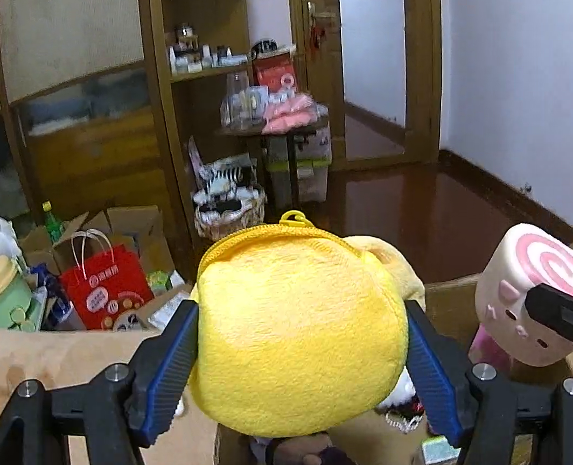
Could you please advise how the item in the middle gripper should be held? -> Gently, with a light, even squeeze.
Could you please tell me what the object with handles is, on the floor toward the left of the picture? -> It is a red gift bag with pale handles.
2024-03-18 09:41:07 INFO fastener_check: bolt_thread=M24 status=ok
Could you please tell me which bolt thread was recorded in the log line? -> M24
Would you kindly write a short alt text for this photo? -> Two black grippers work above an open box of soft toys in a room with a dark wooden floor.
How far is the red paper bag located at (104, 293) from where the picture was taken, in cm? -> about 80.7 cm
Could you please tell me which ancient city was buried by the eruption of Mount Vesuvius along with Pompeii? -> Herculaneum was also buried by the eruption in AD 79.
